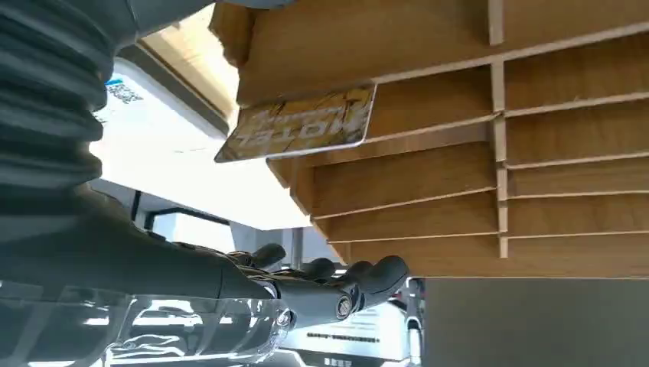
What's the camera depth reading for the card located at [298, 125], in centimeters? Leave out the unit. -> 11.5
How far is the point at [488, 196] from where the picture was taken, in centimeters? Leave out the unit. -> 18.2
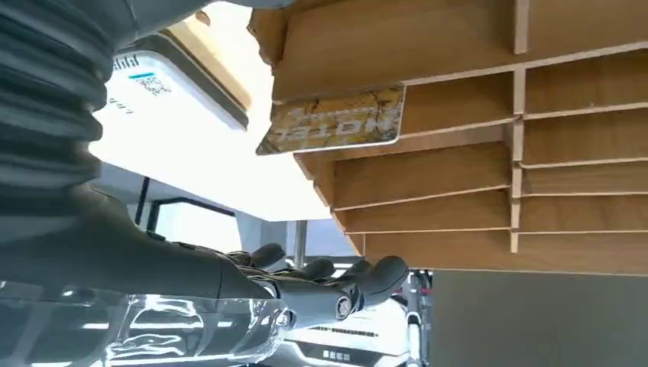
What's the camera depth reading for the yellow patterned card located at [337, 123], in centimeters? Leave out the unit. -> 12.4
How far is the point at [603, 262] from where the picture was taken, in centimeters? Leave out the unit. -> 18.4
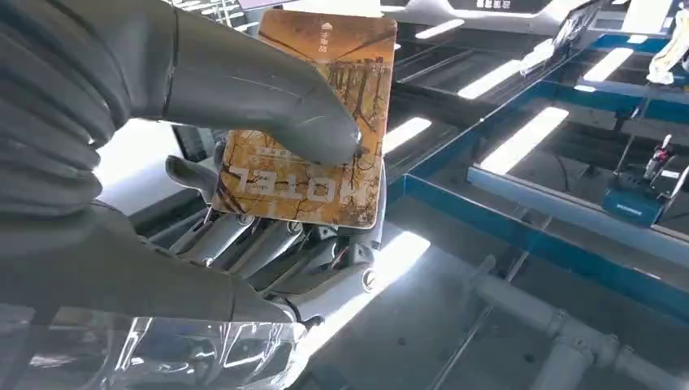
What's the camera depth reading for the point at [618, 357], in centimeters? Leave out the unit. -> 198.0
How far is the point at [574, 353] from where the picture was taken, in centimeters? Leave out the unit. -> 205.5
